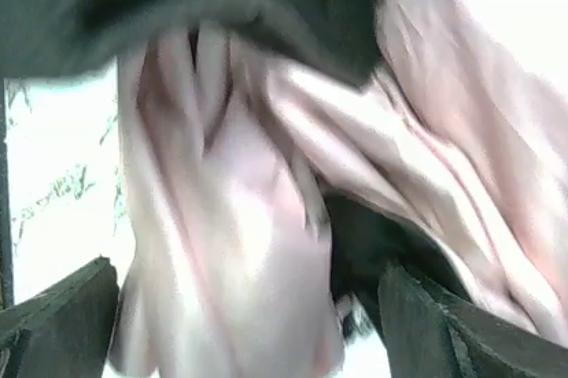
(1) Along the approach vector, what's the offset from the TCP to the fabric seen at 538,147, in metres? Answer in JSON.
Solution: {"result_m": 0.011}
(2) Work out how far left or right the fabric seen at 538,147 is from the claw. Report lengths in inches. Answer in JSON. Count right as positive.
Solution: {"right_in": 2.8}
